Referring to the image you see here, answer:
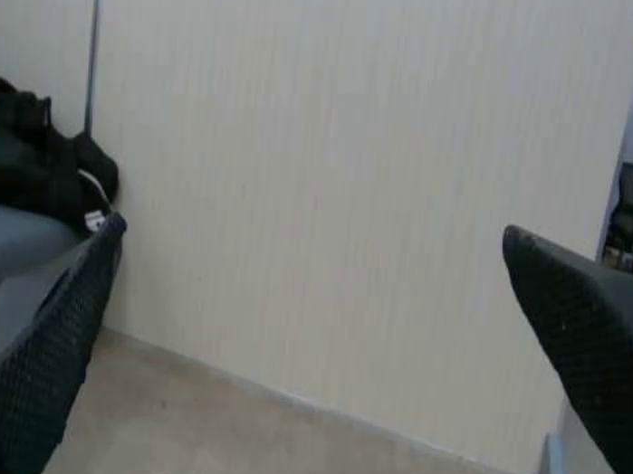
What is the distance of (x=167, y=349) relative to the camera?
4.017ft

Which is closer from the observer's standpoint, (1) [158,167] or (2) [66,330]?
(2) [66,330]

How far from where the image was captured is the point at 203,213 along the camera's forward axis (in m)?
1.168

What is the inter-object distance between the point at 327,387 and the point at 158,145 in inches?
26.08

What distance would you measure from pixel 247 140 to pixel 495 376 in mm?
756

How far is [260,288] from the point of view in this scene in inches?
46.03

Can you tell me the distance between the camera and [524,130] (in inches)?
41.29

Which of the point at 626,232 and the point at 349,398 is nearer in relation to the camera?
the point at 349,398

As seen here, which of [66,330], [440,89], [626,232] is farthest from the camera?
[626,232]

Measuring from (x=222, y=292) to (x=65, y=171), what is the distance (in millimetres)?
450

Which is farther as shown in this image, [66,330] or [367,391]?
[367,391]

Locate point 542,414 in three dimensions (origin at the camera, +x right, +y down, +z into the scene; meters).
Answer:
(0.546, 0.325, 1.109)

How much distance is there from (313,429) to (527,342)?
0.539 metres

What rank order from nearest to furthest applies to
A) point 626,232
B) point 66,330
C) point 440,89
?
point 66,330 < point 440,89 < point 626,232

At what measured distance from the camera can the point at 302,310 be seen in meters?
1.160

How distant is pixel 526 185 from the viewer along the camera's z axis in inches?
41.76

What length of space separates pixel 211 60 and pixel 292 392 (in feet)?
2.253

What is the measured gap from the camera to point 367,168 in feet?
3.615

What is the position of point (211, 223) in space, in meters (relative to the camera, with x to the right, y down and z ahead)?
(-0.281, -0.024, 1.168)

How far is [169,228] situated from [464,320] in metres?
0.780

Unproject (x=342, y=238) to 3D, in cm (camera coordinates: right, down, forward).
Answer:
(6.4, 0.5, 112.7)

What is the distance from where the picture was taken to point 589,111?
1029 millimetres

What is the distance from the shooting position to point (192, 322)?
1204mm
